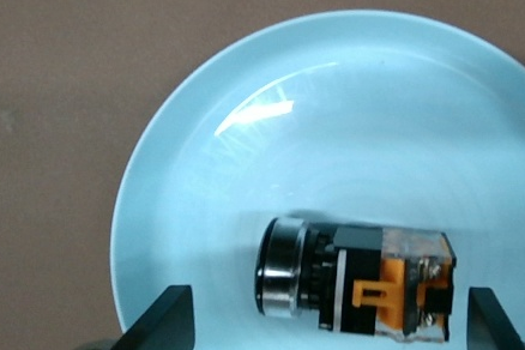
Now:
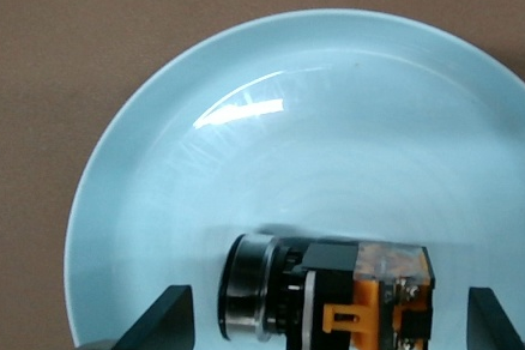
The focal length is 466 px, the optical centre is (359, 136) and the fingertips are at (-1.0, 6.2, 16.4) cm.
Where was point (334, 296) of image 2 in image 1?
[363, 273]
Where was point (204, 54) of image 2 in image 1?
[240, 52]
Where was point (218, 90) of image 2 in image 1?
[253, 85]
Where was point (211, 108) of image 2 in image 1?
[246, 101]
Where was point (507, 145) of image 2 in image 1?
out of view
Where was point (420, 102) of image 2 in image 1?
[442, 98]
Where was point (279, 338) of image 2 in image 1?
[310, 313]
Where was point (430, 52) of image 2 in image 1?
[453, 51]
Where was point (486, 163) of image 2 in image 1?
[503, 158]
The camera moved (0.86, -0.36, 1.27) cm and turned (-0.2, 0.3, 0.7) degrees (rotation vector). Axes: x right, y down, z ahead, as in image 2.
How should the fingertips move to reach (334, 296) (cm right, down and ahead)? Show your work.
Same point in image 1: (363, 273)
Lens distortion: small
Corrected for the turn = (363, 273) rotated by (0.2, -0.3, -0.7) degrees = (362, 271)
Shift in x = 362 - 334 = 28 px
Pixels from centre = 362 - 359 = 3 px
Depth = (focal length * move right - pixels from centre * move ahead) / shift = (466 * 0.86 - 3 * 1.27) / 28 = (400.76 - 3.81) / 28 = 396.95 / 28 = 14.2 cm
Right of the camera = (x - centre x) * depth / focal length = (334 - 359) * 14.2 / 466 = -0.8 cm
Down from the camera = (y - centre y) * depth / focal length = (296 - 136) * 14.2 / 466 = 4.9 cm
From the fingertips = (right, down, depth) - fingertips = (-0.8, 4.9, 14.2) - (-1.0, 6.2, 16.4) = (0.2, -1.3, -2.2) cm
Would closing now pinch that exact spot? maybe
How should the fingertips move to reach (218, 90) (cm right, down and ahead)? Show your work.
Same point in image 1: (253, 85)
Lens distortion: small
Corrected for the turn = (253, 85) rotated by (0.2, -0.3, -0.7) degrees = (250, 85)
Shift in x = 250 - 218 = 32 px
Pixels from centre = 250 - 359 = -109 px
Depth = (focal length * move right - pixels from centre * move ahead) / shift = (466 * 0.86 - (-109) * 1.27) / 32 = (400.76 - (-138.43)) / 32 = 539.19 / 32 = 16.8 cm
Right of the camera = (x - centre x) * depth / focal length = (218 - 359) * 16.8 / 466 = -5.1 cm
Down from the camera = (y - centre y) * depth / focal length = (90 - 136) * 16.8 / 466 = -1.7 cm
From the fingertips = (right, down, depth) - fingertips = (-5.1, -1.7, 16.8) - (-1.0, 6.2, 16.4) = (-4.1, -7.9, 0.4) cm
Would closing now pinch that exact spot? no
